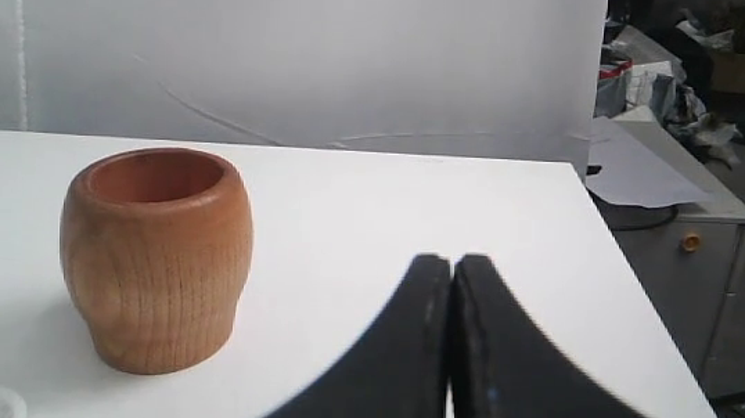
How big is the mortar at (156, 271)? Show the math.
Actual span ≈ 13.8 cm
Edge pixels: (156, 148), (156, 374)
Apparent span = 374 - 148 = 226 px
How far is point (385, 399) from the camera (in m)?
0.071
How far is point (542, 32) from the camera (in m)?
0.781
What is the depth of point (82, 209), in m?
0.369
